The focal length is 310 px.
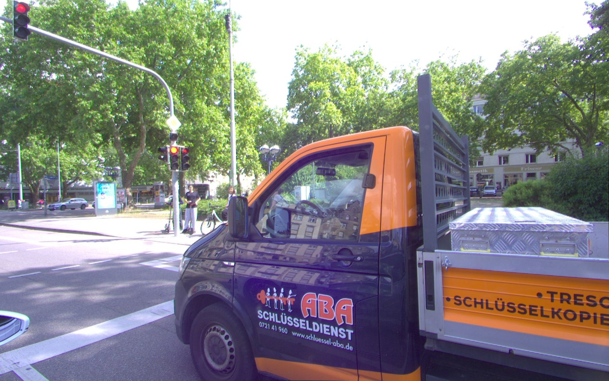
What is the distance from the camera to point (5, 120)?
23.6m

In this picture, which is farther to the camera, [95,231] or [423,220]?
[95,231]

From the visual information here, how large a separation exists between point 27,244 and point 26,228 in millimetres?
8738

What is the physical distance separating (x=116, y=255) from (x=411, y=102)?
887 cm

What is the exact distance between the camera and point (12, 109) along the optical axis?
23.0 metres

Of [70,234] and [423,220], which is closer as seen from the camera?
[423,220]

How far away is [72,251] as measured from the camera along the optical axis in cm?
876

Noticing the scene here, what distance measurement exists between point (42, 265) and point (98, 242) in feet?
12.2

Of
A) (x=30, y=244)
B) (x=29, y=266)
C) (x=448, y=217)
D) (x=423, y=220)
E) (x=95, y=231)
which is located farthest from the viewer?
(x=95, y=231)

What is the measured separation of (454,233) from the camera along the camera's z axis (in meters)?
3.08

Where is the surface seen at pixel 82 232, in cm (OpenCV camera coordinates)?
(-984, 154, 1376)

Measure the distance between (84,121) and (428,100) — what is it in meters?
23.9

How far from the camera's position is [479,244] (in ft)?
9.73

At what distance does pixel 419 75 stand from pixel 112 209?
25.9 m

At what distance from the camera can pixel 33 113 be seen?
924 inches

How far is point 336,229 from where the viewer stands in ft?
8.37

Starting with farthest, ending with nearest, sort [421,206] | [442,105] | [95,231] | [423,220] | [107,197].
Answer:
[107,197] > [95,231] > [423,220] > [442,105] > [421,206]

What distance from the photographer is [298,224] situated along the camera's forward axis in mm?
2766

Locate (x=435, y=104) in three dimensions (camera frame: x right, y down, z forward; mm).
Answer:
(644, -433, 1533)

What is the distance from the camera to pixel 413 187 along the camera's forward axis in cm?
173

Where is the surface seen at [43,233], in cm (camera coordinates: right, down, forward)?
(-1153, 159, 1372)

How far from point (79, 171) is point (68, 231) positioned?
59.3 metres

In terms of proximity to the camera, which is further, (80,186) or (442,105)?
(80,186)
